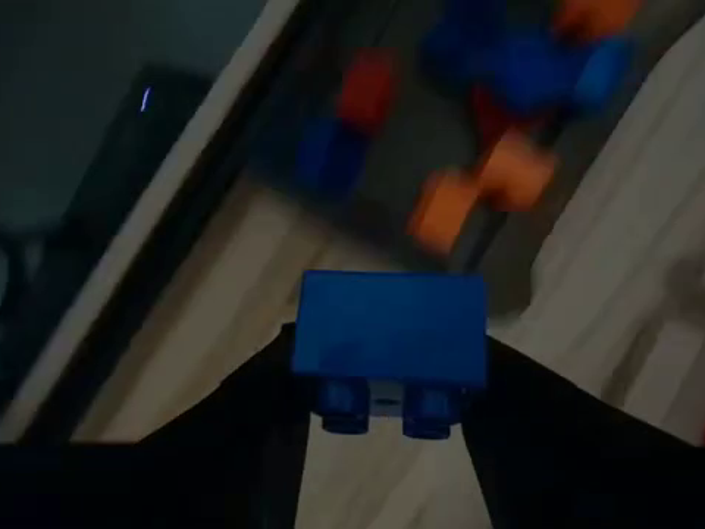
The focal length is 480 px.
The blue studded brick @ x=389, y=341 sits 8.1 cm from the camera.
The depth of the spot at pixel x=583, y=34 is 24.3 cm.
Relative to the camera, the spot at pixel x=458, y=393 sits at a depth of 8.0 cm.
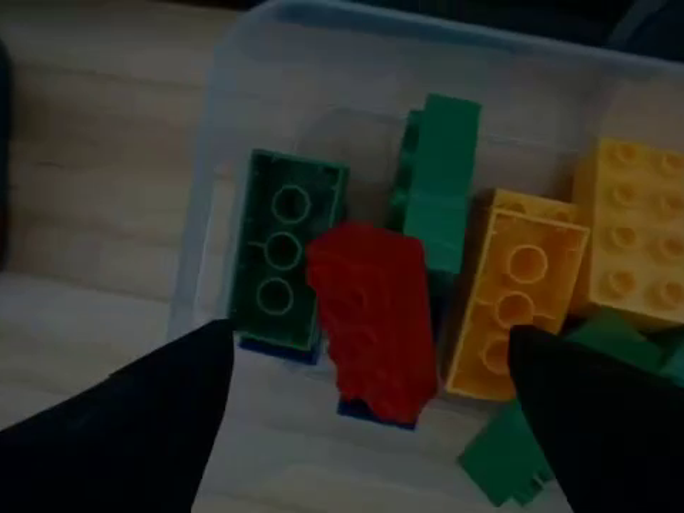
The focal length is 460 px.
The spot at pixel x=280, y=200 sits 15.2 cm from the camera.
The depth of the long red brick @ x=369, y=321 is 13.3 cm.
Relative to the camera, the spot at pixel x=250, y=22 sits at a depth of 19.4 cm.
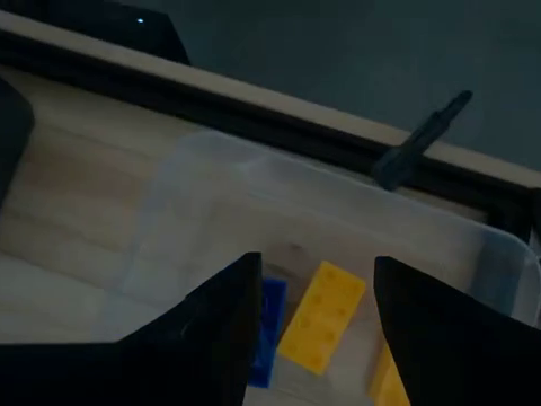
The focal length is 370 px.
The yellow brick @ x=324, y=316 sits 22.4 cm from the camera.
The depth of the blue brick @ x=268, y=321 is 22.3 cm.
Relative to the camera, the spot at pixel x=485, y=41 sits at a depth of 116.9 cm.
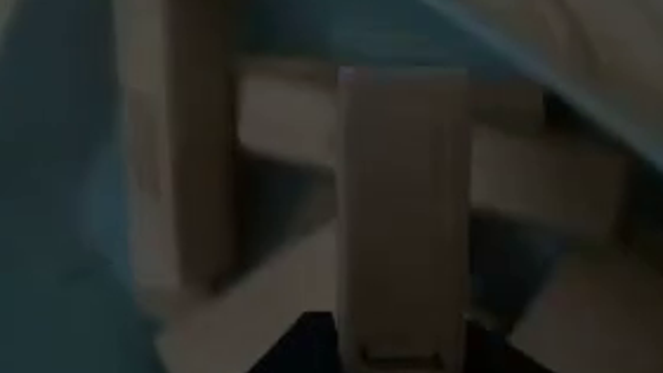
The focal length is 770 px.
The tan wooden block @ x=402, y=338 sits 8.2 cm from the camera.
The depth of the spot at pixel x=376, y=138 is 7.9 cm.
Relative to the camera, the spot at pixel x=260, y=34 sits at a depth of 20.3 cm.
